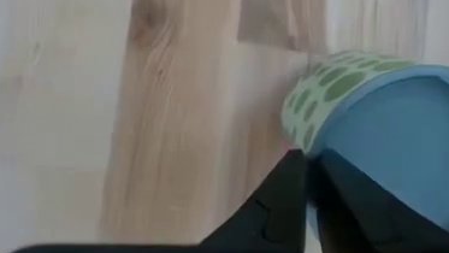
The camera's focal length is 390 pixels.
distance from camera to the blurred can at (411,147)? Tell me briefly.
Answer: Somewhere near 4.8 inches.
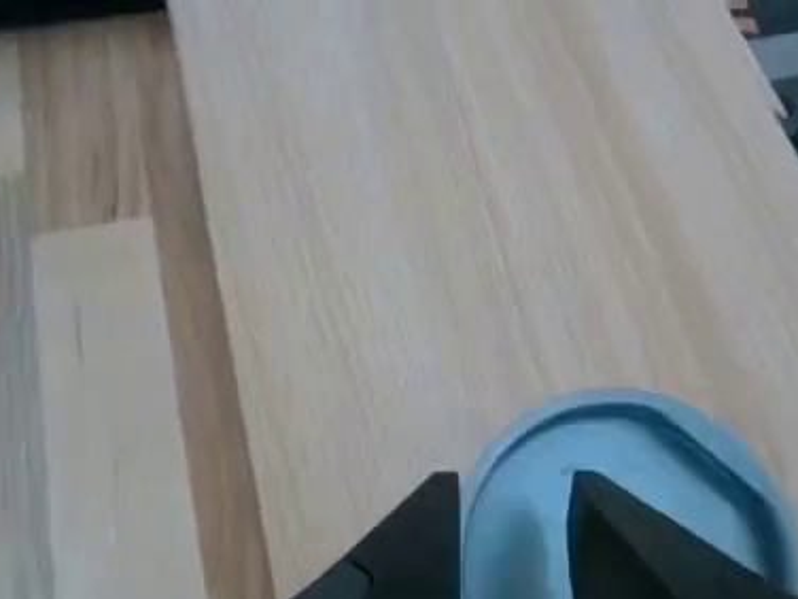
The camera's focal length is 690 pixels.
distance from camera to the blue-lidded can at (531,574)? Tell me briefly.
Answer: Somewhere near 5.2 inches.
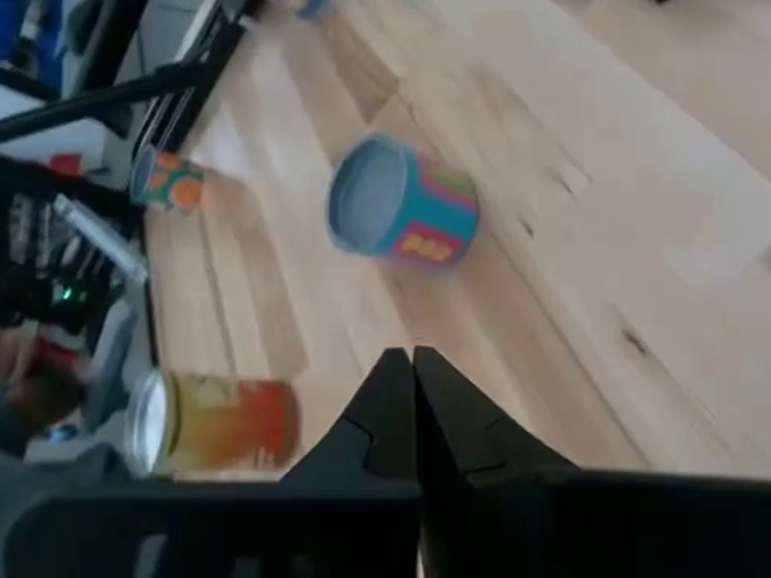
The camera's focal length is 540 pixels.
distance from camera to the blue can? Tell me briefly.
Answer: Somewhere near 10.6 inches.
